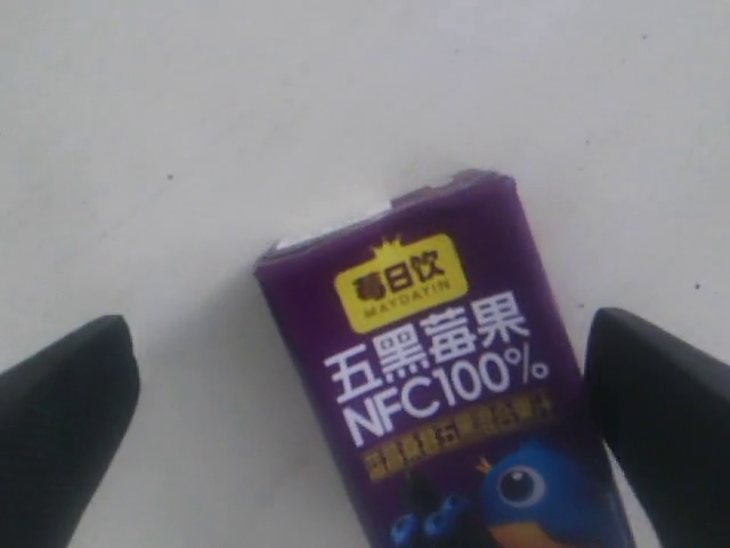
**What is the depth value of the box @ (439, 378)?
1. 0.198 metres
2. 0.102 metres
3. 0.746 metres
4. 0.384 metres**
2

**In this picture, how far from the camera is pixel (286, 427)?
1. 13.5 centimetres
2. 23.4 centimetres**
1

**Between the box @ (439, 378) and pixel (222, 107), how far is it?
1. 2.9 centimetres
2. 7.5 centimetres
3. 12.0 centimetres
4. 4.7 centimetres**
2

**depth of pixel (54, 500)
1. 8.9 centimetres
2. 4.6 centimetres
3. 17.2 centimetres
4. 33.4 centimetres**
1

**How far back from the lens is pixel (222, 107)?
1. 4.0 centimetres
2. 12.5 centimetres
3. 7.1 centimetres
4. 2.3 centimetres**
2

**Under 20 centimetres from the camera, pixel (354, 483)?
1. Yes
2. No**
1

